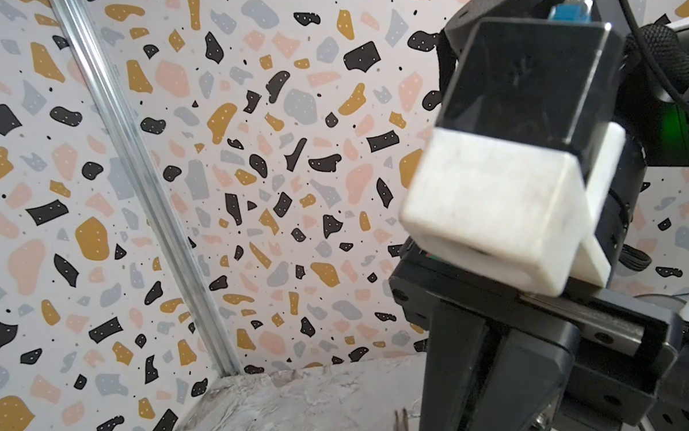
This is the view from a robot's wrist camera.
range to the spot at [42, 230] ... 62cm
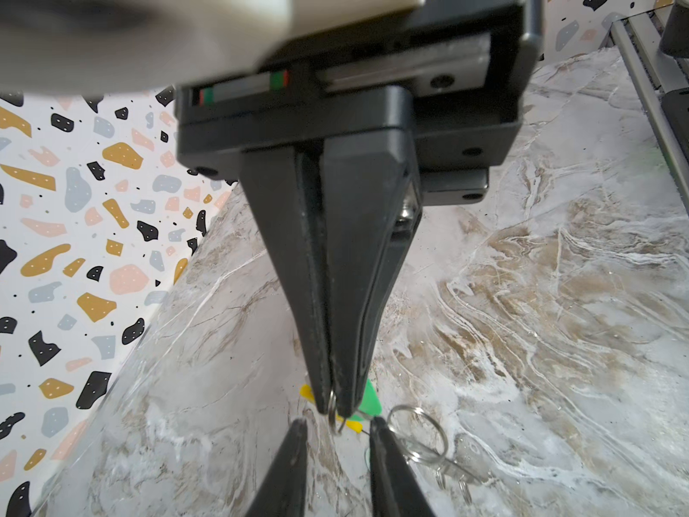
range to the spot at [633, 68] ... 43cm
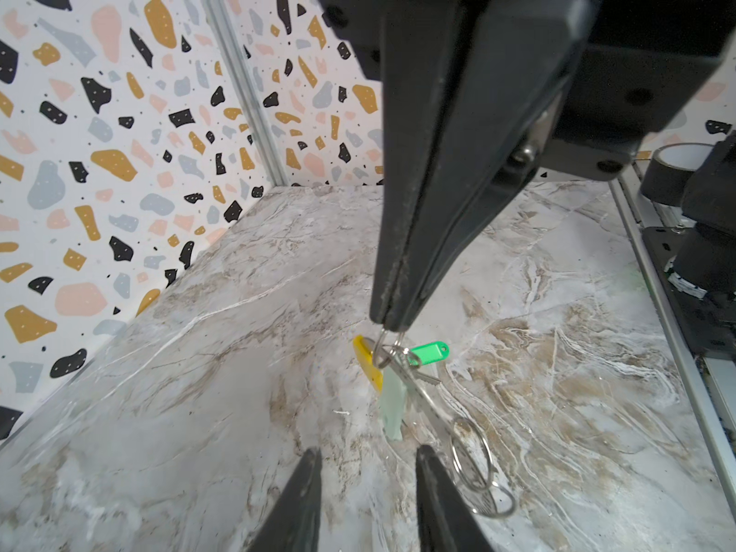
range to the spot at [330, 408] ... 33cm
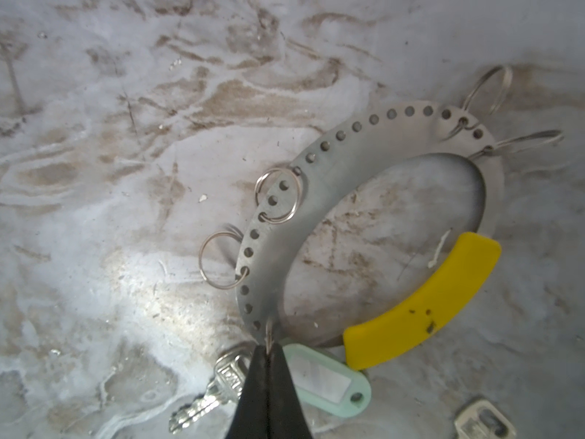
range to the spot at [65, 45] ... 10cm
